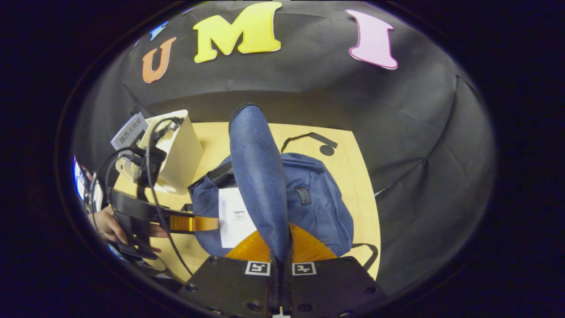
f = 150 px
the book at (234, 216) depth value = 32.4 centimeters
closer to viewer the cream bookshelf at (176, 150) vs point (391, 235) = the cream bookshelf at (176, 150)
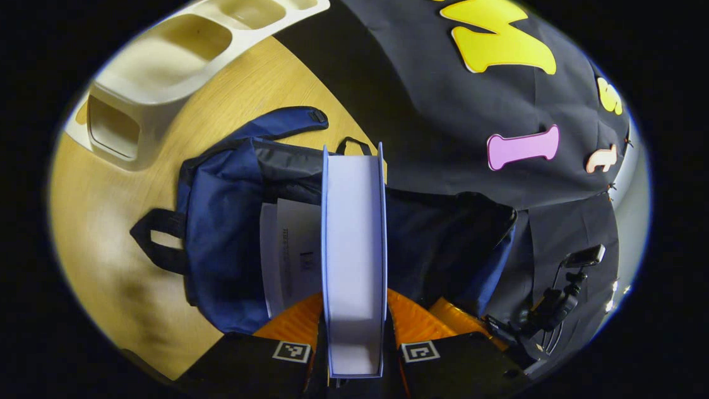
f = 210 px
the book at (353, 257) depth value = 11.1 centimeters
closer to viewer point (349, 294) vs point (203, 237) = point (349, 294)
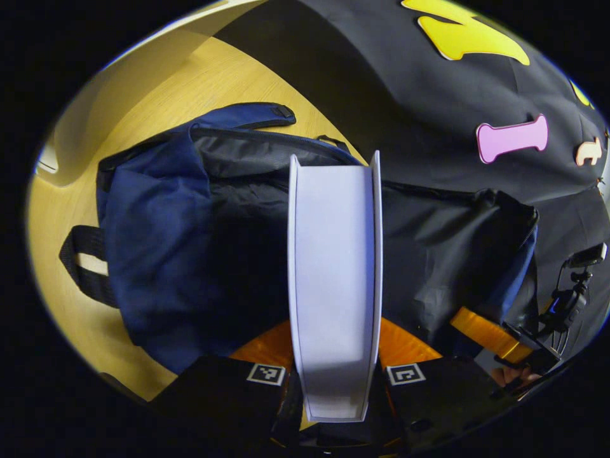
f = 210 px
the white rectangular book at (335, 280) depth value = 8.7 centimeters
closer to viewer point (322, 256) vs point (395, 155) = point (322, 256)
